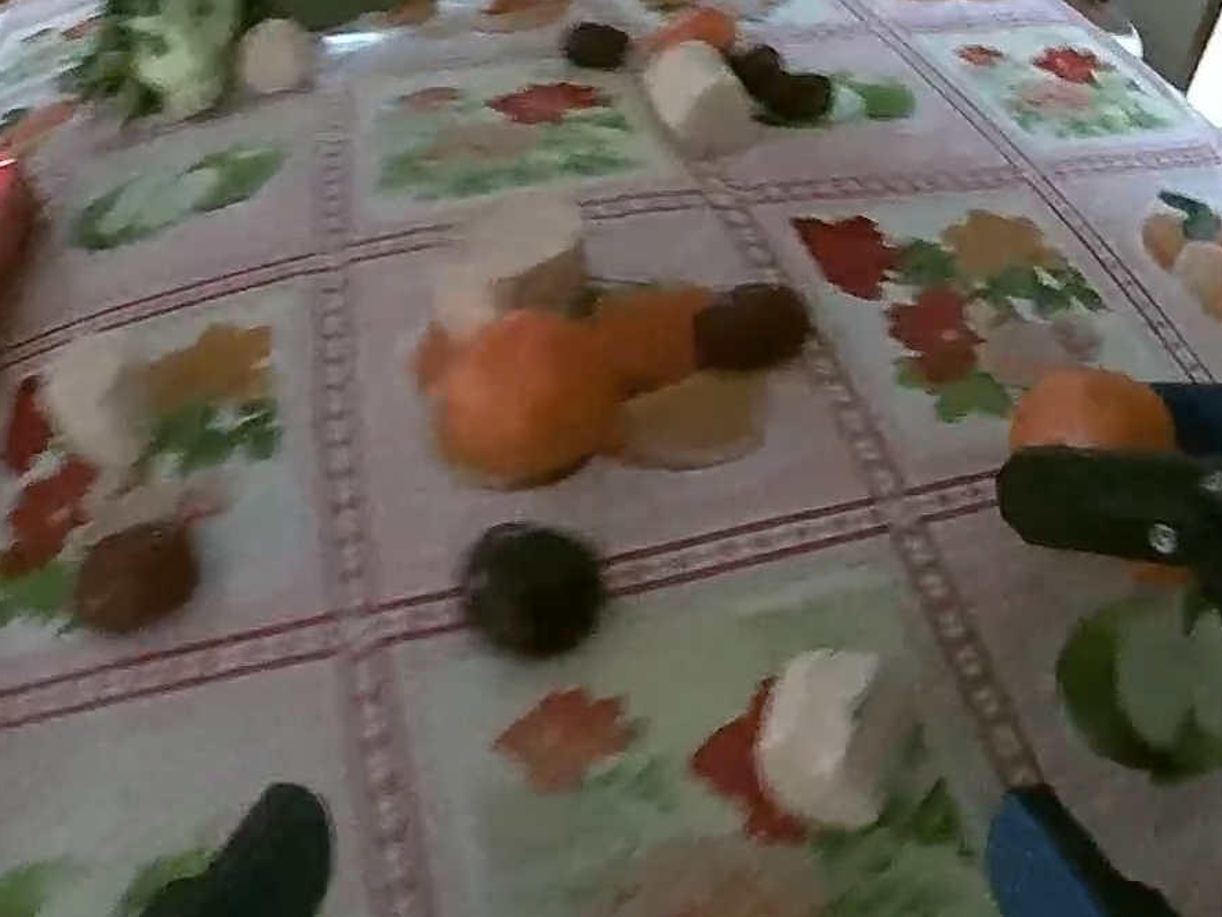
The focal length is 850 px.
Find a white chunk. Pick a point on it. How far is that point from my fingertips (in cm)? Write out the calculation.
Where the fingertips would meet: pixel (654, 772), depth ~ 13.1 cm
White chunk: pixel (842, 712), depth ~ 13.3 cm
Ahead = object depth - fingertip depth = 13.3 - 13.1 = 0.2 cm
Right of the fingertips ~ 3.0 cm
Down from the fingertips ~ -0.9 cm
Straight-line distance = sqrt(ahead**2 + right**2 + down**2) = sqrt(0.2**2 + 3.0**2 + (-0.9)**2) = 3.1 cm
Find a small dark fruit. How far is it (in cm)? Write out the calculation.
Pixel: (534, 593)
Edge pixels: (461, 591), (604, 591)
Size in pixels = 604 - 461 = 143 px
Physical size ~ 2.6 cm
Depth = focal length * physical size / size in pixels = 850 * 2.6 / 143 = 15.5 cm
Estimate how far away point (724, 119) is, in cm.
24.7
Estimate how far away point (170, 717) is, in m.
0.150
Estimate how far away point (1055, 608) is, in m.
0.175
